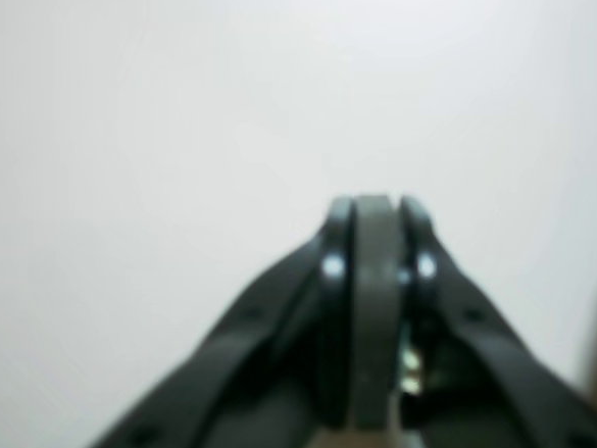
<question>Depth-wise, pixel (x=429, y=186) or pixel (x=6, y=280): which comes first?
1) pixel (x=429, y=186) 2) pixel (x=6, y=280)</question>
<answer>1)</answer>
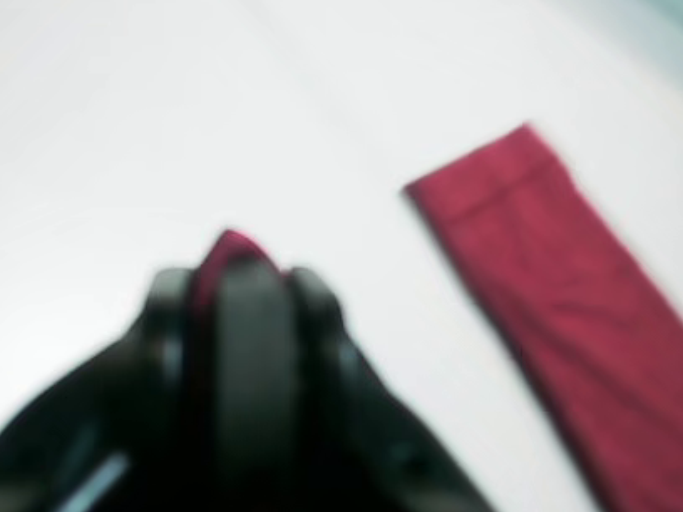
<question>Depth-wise, pixel (x=176, y=0) or pixel (x=481, y=20): which comes first?
1) pixel (x=481, y=20) 2) pixel (x=176, y=0)</question>
<answer>2)</answer>
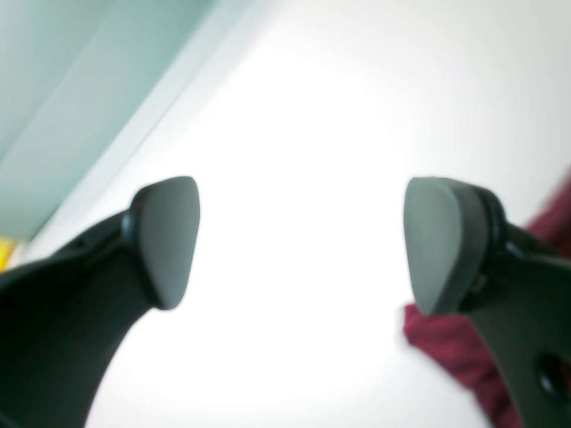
<question>Depth-wise, pixel (x=317, y=54) or pixel (x=187, y=104): which comes first?
1) pixel (x=187, y=104) 2) pixel (x=317, y=54)</question>
<answer>2)</answer>
